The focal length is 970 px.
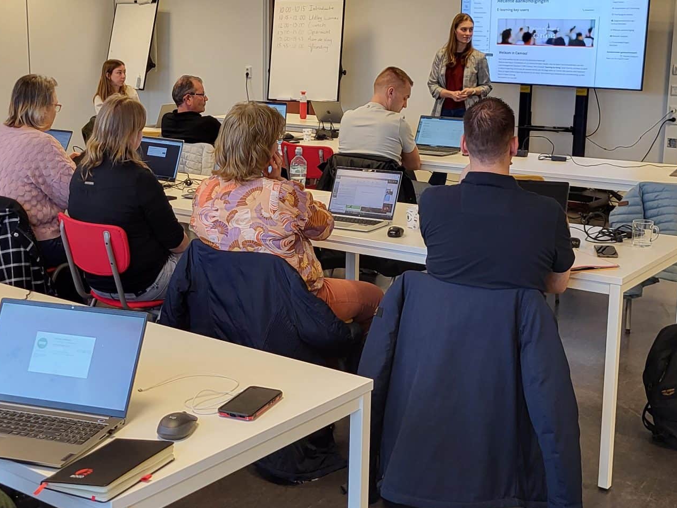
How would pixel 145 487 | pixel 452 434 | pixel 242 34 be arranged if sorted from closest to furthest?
pixel 145 487 < pixel 452 434 < pixel 242 34

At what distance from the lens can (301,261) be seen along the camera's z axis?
316 cm

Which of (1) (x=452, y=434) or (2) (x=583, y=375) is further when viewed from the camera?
(2) (x=583, y=375)

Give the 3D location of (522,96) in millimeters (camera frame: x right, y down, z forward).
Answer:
(1669, -1426, 8730)

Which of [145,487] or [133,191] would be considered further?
[133,191]

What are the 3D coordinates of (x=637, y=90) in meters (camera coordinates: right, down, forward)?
(2.51, -1.37, 8.09)

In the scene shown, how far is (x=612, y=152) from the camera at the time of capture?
27.8 feet

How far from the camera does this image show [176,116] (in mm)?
6105

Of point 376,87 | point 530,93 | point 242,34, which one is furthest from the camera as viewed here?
point 242,34

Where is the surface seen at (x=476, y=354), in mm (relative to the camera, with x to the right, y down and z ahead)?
(395, 287, 2783)

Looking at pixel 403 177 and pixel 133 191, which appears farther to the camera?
pixel 403 177

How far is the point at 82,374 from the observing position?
1992 mm

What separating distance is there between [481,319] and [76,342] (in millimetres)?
1216

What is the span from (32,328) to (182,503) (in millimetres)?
1294

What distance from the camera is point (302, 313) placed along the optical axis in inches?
119

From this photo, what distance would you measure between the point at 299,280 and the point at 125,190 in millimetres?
920

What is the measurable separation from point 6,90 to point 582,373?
8491mm

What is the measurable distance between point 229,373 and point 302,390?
0.66ft

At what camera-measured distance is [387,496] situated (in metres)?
2.90

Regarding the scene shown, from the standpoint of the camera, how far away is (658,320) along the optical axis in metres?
5.29

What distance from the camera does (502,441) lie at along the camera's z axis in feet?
9.26

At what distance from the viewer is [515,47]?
337 inches

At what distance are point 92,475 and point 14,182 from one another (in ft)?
8.99
